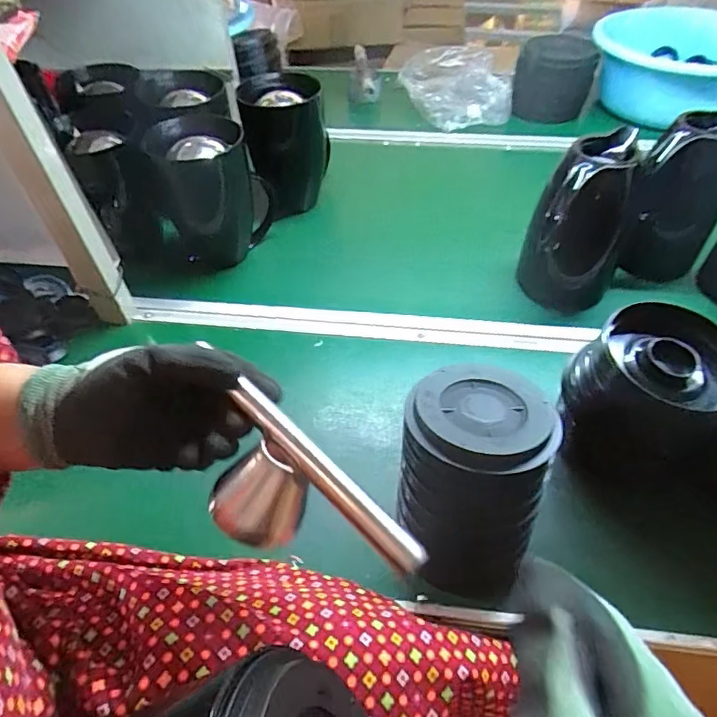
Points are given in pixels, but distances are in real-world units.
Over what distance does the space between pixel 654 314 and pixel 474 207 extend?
0.49 m

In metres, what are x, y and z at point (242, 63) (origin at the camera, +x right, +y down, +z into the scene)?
(-0.243, -0.620, 1.076)

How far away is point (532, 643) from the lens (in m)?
0.17

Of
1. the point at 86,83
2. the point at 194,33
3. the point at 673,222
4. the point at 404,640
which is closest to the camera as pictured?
the point at 404,640

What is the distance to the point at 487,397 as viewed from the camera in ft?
1.37

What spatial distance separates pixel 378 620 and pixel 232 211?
59.2cm

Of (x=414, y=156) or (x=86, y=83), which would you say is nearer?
(x=86, y=83)

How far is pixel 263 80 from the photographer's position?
796 millimetres

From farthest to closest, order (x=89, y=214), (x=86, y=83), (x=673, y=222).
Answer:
(x=86, y=83), (x=673, y=222), (x=89, y=214)

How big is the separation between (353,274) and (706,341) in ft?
1.70

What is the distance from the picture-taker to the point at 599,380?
1.567ft

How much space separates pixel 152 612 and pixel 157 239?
1.888 feet

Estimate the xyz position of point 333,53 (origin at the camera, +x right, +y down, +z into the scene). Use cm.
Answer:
(-8.1, -100.0, 167.4)

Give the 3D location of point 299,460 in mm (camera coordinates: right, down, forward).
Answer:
(-35, 61, 297)

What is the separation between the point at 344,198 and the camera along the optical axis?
0.92 metres

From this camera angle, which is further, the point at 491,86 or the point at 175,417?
the point at 491,86

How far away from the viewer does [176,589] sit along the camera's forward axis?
1.115 ft

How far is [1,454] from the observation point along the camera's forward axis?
0.32 metres

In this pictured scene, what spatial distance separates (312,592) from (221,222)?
1.823 ft

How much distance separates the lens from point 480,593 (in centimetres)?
44.0

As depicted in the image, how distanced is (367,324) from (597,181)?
1.079 ft

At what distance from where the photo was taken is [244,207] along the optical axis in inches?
30.17

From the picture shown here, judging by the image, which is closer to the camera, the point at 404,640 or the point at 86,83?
the point at 404,640
